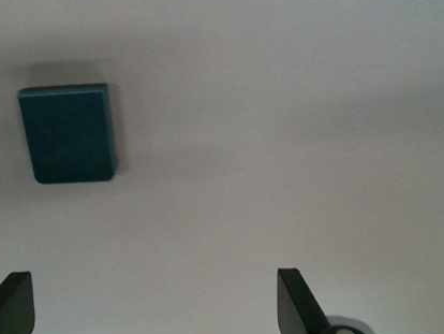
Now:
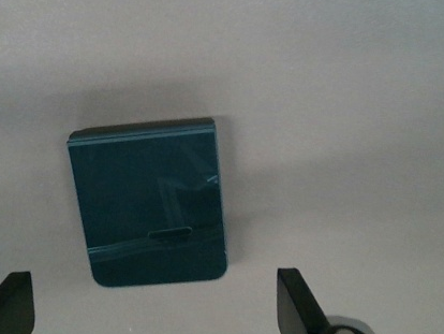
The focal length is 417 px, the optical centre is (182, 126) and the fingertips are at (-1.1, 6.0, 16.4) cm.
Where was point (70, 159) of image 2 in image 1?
[20, 107]
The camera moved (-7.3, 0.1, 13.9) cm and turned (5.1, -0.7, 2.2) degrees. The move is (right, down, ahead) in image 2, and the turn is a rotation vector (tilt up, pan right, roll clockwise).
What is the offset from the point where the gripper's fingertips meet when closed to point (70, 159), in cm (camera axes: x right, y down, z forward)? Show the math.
Match in image 1: (20, 107)
Lens distortion: small
Without the rotation = (20, 107) rotated by (-5.1, 0.7, -2.2) degrees = (26, 150)
Parallax in x = 26 − 70 = -44 px
Pixels from centre = 26 − 182 = -156 px
Depth = (focal length × move right − pixels from centre × move ahead) ÷ parallax = (417 × (-7.3) − (-156) × 13.9) ÷ (-44) = (-3044.1 − (-2168.4)) ÷ (-44) = -875.7 ÷ (-44) = 19.9 cm
Right of the camera = (x − centre x) × depth ÷ focal length = (70 − 182) × 19.9 ÷ 417 = -5.3 cm
Down from the camera = (y − centre y) × depth ÷ focal length = (159 − 126) × 19.9 ÷ 417 = 1.6 cm
Offset = (right, down, depth) − fingertips = (-5.3, 1.6, 19.9) − (-1.1, 6.0, 16.4) = (-4.2, -4.4, 3.5) cm
Would the fingertips close on that exact spot? no
